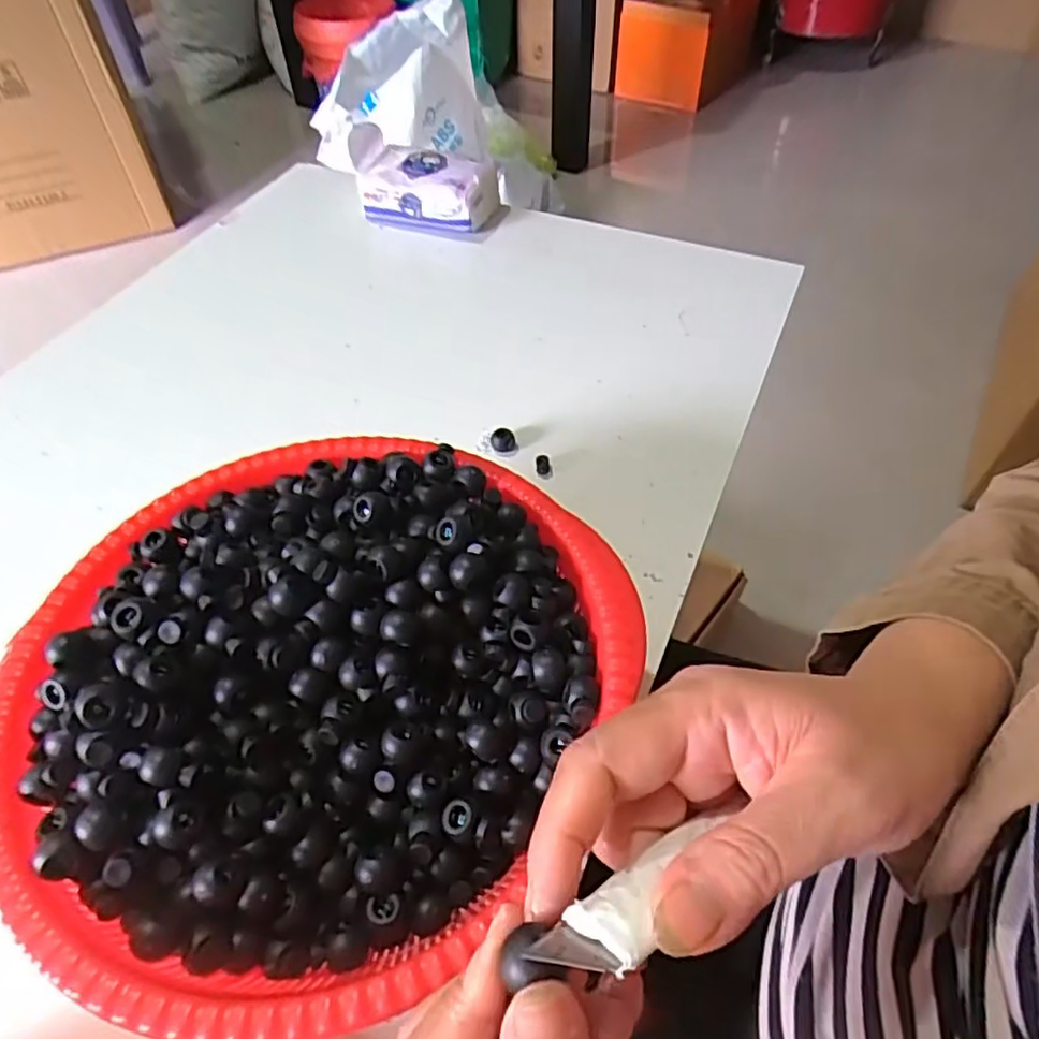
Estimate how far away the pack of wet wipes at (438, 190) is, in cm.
63.2
